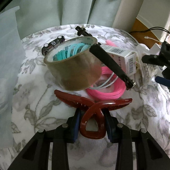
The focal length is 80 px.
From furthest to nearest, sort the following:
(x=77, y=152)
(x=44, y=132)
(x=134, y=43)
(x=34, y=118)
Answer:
(x=134, y=43)
(x=34, y=118)
(x=77, y=152)
(x=44, y=132)

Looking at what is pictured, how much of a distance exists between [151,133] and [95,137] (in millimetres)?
149

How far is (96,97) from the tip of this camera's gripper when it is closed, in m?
0.026

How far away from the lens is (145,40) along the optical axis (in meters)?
0.218

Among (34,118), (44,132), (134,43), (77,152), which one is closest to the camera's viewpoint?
(44,132)

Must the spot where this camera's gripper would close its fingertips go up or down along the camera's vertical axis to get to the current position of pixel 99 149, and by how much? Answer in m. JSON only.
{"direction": "down", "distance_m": 0.071}

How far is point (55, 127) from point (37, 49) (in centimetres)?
24.5

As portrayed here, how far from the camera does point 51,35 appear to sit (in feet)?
0.853

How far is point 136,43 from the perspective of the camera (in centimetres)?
27.2

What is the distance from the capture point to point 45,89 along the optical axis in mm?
160

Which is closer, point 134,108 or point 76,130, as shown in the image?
point 76,130

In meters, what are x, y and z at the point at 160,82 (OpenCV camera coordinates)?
(0.197, -0.010, 0.141)

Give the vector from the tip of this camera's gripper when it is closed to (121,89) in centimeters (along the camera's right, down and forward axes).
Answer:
(5.7, -3.5, 1.0)

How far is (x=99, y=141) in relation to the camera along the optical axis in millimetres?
116

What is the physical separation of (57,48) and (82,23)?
0.235 m

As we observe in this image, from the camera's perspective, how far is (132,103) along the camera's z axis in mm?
151

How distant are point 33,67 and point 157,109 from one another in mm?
360

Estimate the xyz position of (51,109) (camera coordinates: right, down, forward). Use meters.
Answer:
(-0.065, 0.045, 0.141)

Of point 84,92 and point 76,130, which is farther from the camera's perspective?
point 84,92

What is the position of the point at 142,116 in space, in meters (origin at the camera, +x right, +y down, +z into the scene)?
(0.127, 0.069, 0.137)

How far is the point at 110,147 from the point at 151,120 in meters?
0.120

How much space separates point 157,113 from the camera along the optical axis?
0.452ft

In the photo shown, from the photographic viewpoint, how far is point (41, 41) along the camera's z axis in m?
0.242

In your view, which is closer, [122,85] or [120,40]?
[122,85]

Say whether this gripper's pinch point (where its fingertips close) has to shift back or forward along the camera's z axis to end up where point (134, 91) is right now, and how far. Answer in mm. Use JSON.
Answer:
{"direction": "forward", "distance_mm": 39}

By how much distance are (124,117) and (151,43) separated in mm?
292

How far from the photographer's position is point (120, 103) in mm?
109
